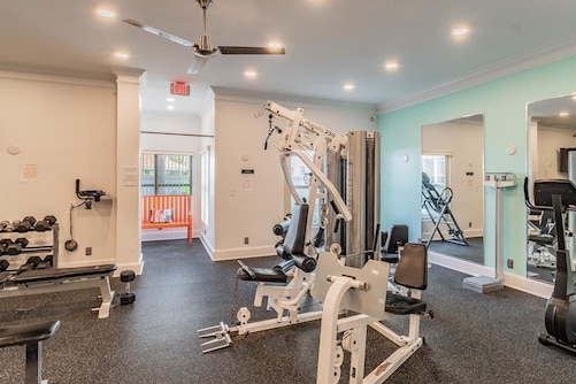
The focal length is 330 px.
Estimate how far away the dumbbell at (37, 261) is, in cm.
421.1
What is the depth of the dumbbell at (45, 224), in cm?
418.9
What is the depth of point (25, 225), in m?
4.10
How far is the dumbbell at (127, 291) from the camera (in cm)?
352.9
